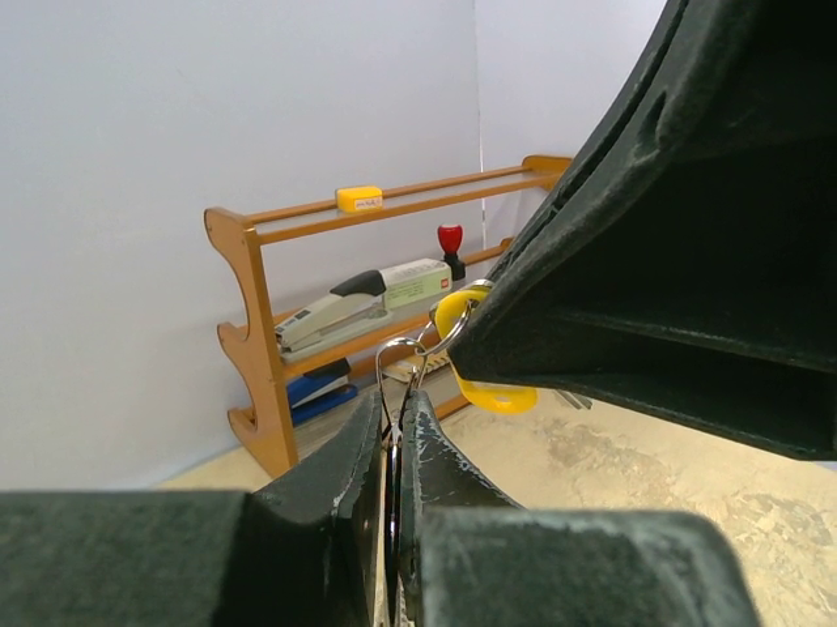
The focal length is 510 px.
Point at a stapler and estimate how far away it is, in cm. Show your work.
Pixel: (358, 306)
Endpoints: (349, 278), (374, 329)
Size in the image = √((374 − 349)² + (329 − 278)²) = 57 px
True size ≈ 6.4 cm
Depth = focal length × true size ÷ size in the image = 510 × 6.4 ÷ 57 = 57.3 cm
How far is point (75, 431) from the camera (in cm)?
56.0
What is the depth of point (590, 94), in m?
0.671
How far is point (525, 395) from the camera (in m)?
0.138
